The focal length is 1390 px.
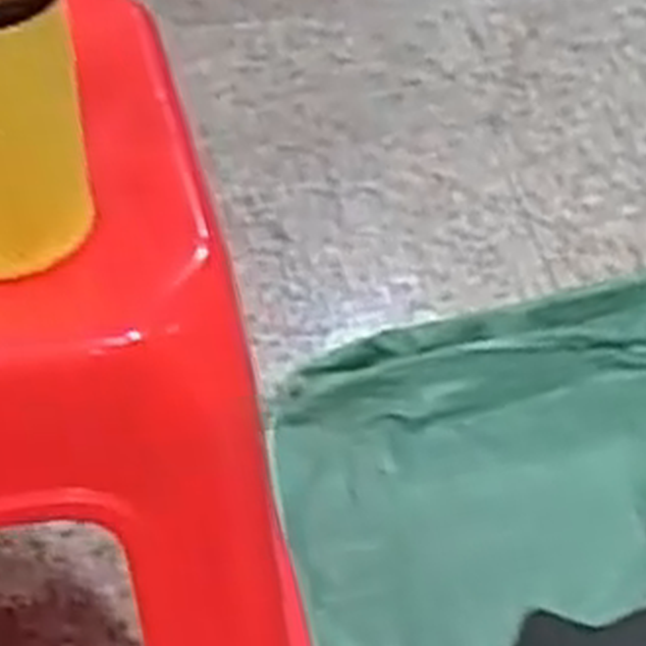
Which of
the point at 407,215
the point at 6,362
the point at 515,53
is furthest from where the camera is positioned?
the point at 515,53

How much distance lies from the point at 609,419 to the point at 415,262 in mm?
248

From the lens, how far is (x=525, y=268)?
132.0cm

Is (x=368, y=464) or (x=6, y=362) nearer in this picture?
(x=6, y=362)

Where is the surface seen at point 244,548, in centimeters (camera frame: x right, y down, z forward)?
(-3.5, 10.1, 61.8)

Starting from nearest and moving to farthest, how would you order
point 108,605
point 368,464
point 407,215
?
point 108,605
point 368,464
point 407,215

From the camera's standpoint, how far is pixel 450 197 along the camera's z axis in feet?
4.491

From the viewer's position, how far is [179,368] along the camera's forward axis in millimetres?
570

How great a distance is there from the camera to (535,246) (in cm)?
134.5

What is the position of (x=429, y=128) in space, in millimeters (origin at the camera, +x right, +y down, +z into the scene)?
(106, -195, 1446)

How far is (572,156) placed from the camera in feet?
4.704

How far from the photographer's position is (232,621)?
629 millimetres

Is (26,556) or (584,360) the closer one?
(26,556)

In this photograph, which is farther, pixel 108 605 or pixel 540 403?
pixel 540 403

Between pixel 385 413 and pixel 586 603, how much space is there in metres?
0.223

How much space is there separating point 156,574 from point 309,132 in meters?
0.907

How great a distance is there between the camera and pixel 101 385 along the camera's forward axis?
55.6cm

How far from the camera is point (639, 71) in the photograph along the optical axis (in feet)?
5.110

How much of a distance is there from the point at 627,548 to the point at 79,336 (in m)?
0.635

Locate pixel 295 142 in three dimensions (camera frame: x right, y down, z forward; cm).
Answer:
(-2.9, -18.3, 144.7)

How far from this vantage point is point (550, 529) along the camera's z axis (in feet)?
3.550

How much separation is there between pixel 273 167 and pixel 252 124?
0.091 metres

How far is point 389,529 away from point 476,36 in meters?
0.702
